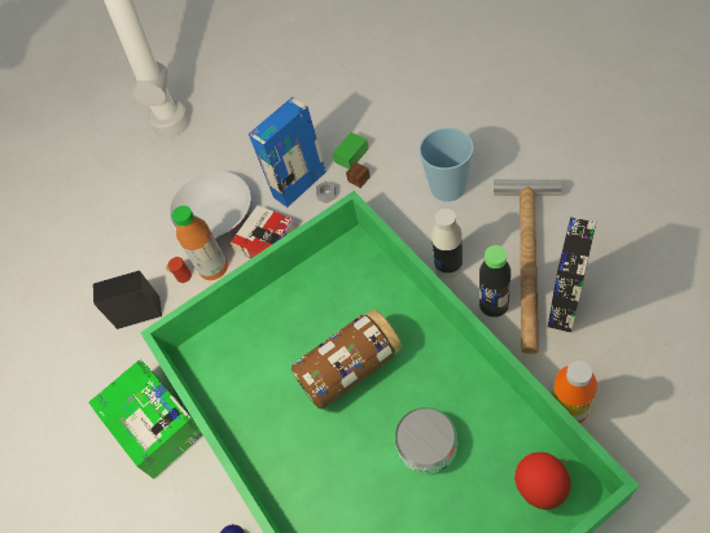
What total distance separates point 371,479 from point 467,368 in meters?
0.21

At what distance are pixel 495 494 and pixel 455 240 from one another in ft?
1.18

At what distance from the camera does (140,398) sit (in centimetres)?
105.1

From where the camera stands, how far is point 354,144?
1.29 m

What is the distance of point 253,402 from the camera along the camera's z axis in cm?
108.7

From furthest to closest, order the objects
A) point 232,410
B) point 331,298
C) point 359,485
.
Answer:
1. point 331,298
2. point 232,410
3. point 359,485

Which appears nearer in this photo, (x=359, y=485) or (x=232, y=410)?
(x=359, y=485)

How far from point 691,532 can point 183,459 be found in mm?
690

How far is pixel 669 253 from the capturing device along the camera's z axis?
112.0 centimetres

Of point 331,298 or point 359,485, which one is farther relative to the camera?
point 331,298

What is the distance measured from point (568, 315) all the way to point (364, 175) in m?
0.43

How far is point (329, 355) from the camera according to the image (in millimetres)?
1021

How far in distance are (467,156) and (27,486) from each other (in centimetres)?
84.2

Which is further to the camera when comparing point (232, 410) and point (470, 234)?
point (470, 234)

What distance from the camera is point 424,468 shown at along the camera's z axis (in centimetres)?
97.1

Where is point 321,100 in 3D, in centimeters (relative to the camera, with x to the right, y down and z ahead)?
(-6.4, -32.1, 139.9)

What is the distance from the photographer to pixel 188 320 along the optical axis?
112.7 cm

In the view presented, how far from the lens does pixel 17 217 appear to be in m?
1.35

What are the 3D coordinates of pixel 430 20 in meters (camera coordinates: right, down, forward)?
(0.155, -0.504, 1.475)

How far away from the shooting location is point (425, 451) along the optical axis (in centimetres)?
97.6

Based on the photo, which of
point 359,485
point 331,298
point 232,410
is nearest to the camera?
point 359,485

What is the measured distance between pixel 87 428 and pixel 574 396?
0.71 m

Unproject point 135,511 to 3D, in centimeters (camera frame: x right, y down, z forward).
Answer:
(-30.9, 34.4, 103.0)
